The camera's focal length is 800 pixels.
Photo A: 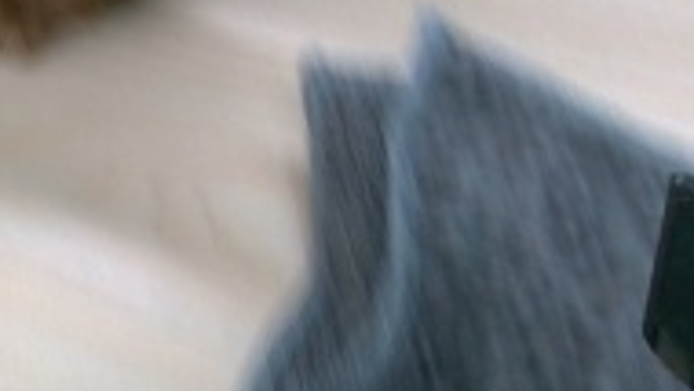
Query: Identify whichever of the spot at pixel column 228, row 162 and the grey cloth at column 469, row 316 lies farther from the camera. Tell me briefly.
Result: Probably the spot at pixel column 228, row 162.
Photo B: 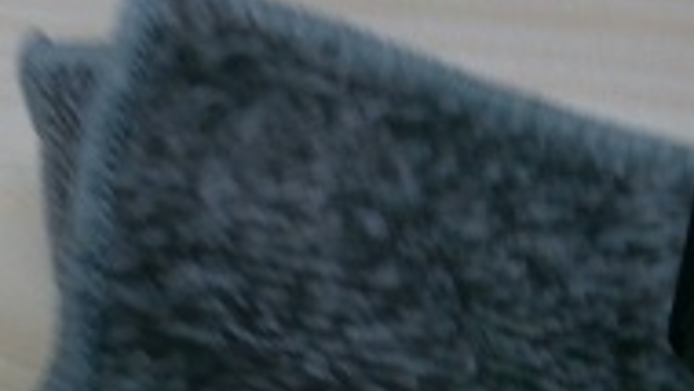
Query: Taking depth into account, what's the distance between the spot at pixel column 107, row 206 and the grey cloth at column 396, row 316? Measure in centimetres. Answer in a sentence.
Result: It's about 4.4 centimeters.
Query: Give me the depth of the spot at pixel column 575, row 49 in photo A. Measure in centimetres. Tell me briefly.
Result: Estimated at 24.0 centimeters.
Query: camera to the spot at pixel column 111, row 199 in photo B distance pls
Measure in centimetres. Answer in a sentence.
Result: It's 11.0 centimeters away.
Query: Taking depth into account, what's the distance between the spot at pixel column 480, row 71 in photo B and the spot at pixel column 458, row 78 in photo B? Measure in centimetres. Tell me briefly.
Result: Best guess: 3.7 centimeters.
